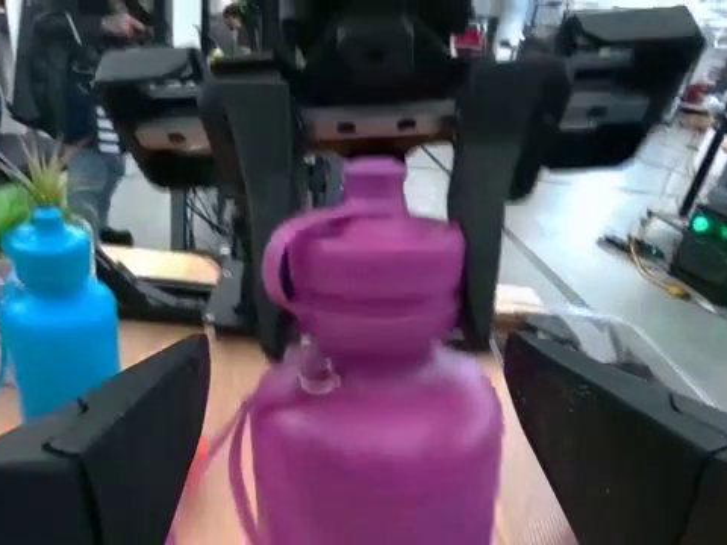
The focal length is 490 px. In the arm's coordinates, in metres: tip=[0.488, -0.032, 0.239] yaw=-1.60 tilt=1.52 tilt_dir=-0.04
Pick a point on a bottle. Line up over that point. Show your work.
Bottle: pixel (365, 364)
Going straight down, the gripper lands at: (346, 456)
Offset right in the image: about 0.004 m
Offset up in the image: about 0.014 m
Image right, in the arm's axes = (cos(yaw), sin(yaw)) = (cos(-1.60), sin(-1.60)) = (-0.029, -1.000)
Image up, in the arm's axes = (-sin(yaw), cos(yaw)) = (1.000, -0.029)
Move = offset right * image right + offset up * image up = 0.004 * (-0.029, -1.000) + 0.014 * (1.000, -0.029) = (0.014, -0.004) m
New position = tip + move = (0.488, -0.032) + (0.014, -0.004) = (0.502, -0.036) m
Distance to move = sqrt(0.014^2 + (-0.004)^2) = 0.015 m
Lined up before moving (within 0.02 m)? 0.015 < 0.02, so yes
